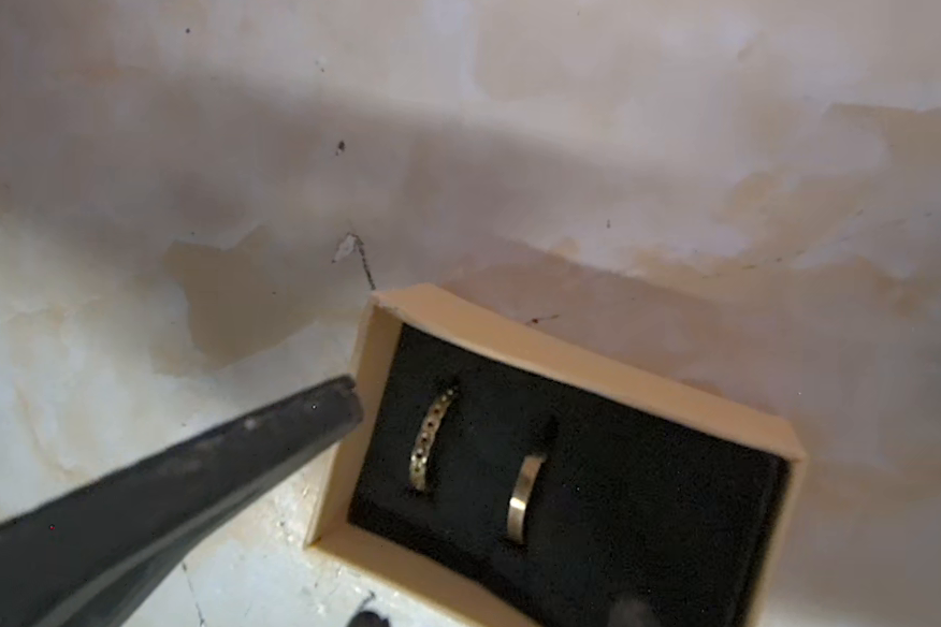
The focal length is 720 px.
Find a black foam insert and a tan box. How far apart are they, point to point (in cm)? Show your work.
Black foam insert: at (652, 509), depth: about 12.1 cm
Tan box: at (466, 334), depth: about 13.0 cm
Difference in the image plane: about 4.1 cm
Depth difference = 13.0 - 12.1 = 0.9 cm
Distance = sqrt(difference in the image plane^2 + depth difference^2) = sqrt(4.1^2 + 0.9^2) = 4.2 cm
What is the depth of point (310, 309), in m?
0.17
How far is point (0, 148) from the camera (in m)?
0.19
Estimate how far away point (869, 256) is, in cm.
13.3
